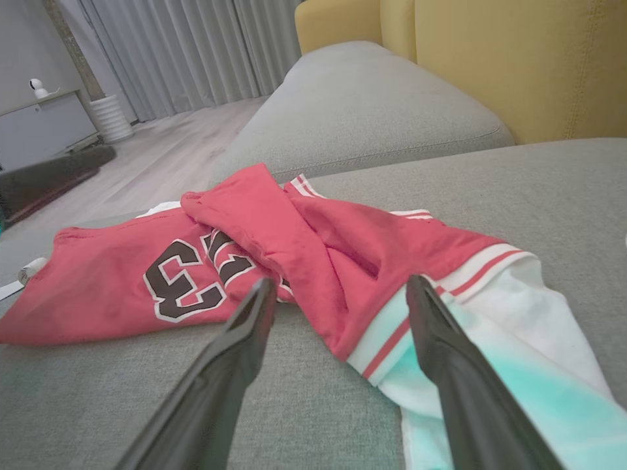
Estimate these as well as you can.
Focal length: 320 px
Who's closer to the camera, the point at x=272, y=450 or the point at x=268, y=119?
Answer: The point at x=272, y=450
Next, the distance between the numbered garment at pixel x=285, y=262 and the point at x=537, y=377.
Answer: 13.0 cm
Report the depth value at the point at x=115, y=335.
Answer: 20.6 cm
How far does the numbered garment at pixel x=285, y=262 lie from the point of view of this shot?
Answer: 18.5 cm
Camera-to-point at x=224, y=303 range?
Answer: 19.9 cm
What's the length of the vector from the point at x=268, y=119 to the point at x=115, y=335?
Answer: 65.2 cm
